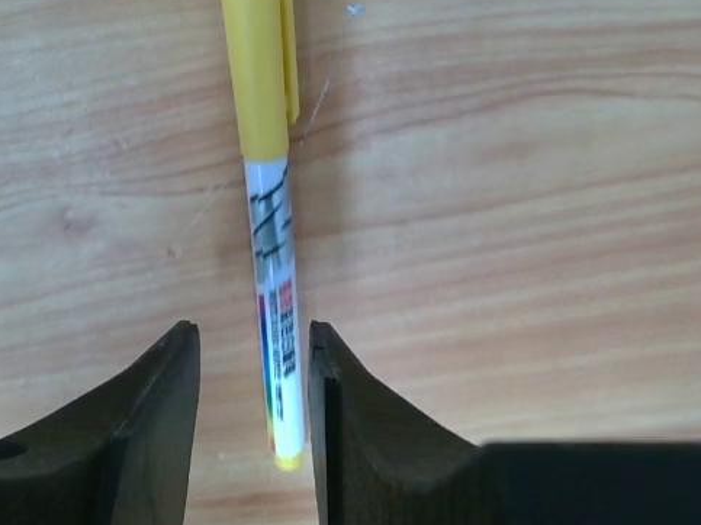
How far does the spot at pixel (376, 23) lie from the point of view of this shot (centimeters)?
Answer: ~13.5 centimetres.
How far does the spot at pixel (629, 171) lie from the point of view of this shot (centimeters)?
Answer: ~16.2 centimetres.
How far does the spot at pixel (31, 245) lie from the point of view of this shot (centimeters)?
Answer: ~15.1 centimetres.
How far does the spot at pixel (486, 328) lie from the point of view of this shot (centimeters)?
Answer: ~18.2 centimetres.
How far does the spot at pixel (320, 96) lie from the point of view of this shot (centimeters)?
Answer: ~14.2 centimetres.
